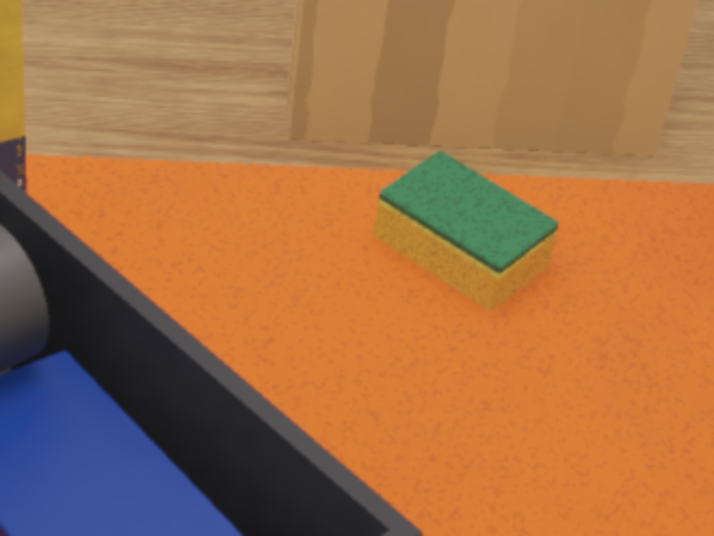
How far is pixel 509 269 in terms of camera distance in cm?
93.6

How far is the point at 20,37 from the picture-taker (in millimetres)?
831

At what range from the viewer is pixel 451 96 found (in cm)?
228.6

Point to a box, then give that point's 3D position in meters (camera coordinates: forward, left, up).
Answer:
[81,506], at (0.695, 0.112, -0.097)

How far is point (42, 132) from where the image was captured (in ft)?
7.48

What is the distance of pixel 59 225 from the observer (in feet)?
2.58

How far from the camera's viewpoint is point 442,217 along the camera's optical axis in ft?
3.12

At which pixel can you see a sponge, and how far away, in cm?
(466,230), 94.5 cm

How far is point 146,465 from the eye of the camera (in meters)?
0.72
